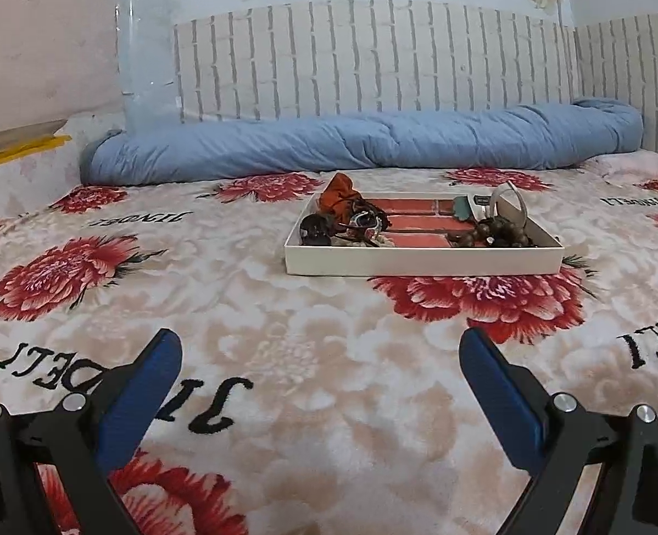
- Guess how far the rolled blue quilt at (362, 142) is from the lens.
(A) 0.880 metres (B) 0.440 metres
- A
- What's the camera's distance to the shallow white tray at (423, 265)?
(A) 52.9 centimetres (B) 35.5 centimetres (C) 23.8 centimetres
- B
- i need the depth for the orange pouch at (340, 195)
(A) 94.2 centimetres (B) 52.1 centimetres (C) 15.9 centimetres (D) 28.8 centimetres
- B
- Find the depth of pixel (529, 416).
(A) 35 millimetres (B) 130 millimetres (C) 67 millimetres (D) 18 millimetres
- C
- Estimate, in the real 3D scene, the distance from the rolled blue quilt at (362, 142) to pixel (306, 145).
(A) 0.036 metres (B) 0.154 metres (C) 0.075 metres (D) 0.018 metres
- B
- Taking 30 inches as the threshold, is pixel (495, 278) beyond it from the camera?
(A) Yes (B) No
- B
